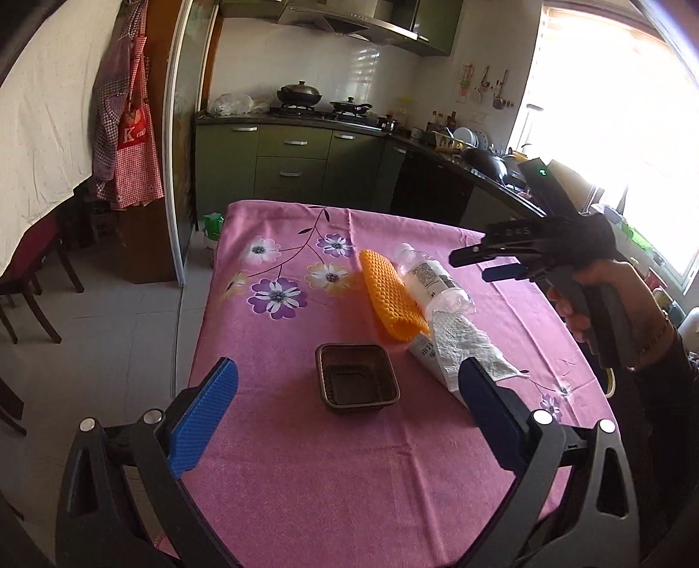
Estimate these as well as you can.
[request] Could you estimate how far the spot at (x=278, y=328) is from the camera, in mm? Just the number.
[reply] 283
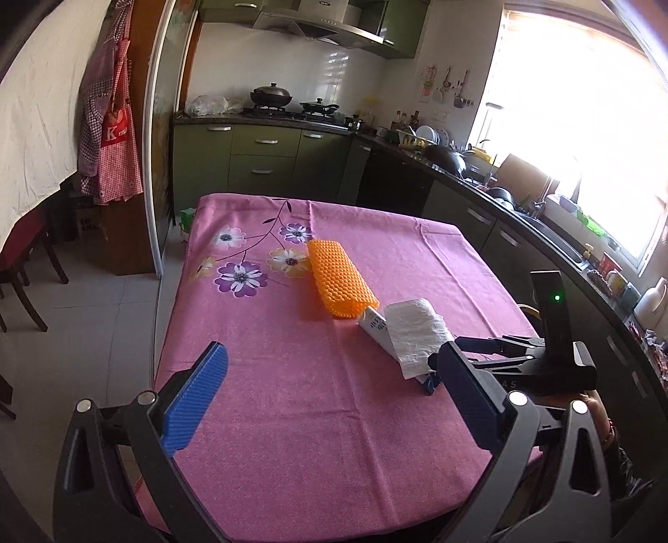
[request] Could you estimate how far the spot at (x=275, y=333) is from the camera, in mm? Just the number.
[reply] 274
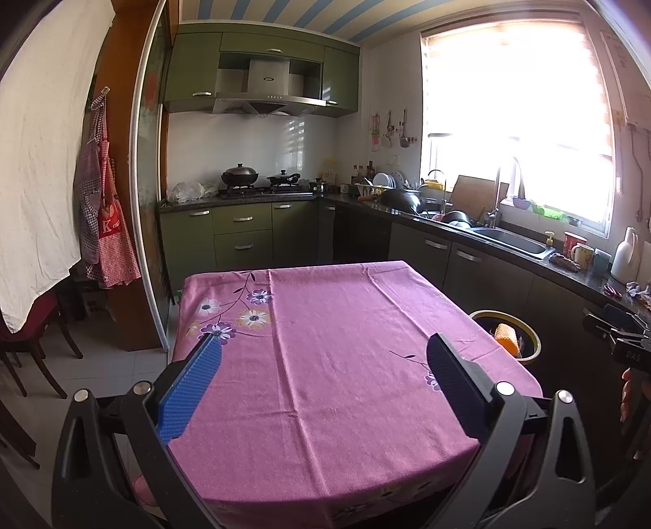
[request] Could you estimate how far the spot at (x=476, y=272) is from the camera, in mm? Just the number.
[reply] 881
